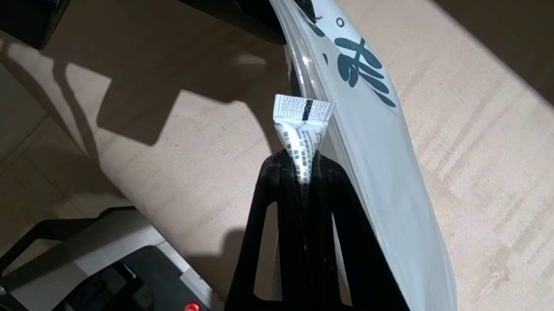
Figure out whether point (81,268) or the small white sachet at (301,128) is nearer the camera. small white sachet at (301,128)
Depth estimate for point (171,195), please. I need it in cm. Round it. 25
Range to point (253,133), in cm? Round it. 26
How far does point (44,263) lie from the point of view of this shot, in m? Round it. 0.74
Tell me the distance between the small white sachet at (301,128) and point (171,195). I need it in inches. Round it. 6
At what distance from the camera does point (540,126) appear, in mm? 262
